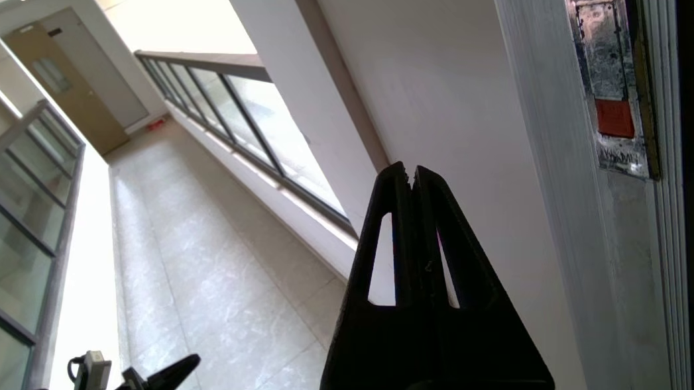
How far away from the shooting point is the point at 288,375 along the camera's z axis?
193.5 centimetres

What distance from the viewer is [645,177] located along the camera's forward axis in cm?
14.6

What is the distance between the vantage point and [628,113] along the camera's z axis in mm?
138

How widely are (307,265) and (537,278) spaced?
1904 millimetres

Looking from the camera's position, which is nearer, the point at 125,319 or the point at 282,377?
the point at 282,377

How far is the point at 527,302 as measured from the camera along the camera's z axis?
2.454 ft

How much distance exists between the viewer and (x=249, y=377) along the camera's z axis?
2024 millimetres

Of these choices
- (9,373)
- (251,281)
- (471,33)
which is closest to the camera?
(471,33)

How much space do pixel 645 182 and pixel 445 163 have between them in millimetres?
568

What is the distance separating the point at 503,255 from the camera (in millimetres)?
721

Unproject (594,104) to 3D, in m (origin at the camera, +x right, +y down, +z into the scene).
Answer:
(0.088, -0.032, 0.146)

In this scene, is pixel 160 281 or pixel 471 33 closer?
pixel 471 33

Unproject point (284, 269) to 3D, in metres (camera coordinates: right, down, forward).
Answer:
(-0.358, 0.431, 2.542)

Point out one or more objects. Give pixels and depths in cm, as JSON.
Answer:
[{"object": "latch", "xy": [615, 117], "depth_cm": 14.2}]

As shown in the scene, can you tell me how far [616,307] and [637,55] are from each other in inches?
5.17

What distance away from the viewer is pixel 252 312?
2357 mm

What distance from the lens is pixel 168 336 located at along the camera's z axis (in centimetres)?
248.0
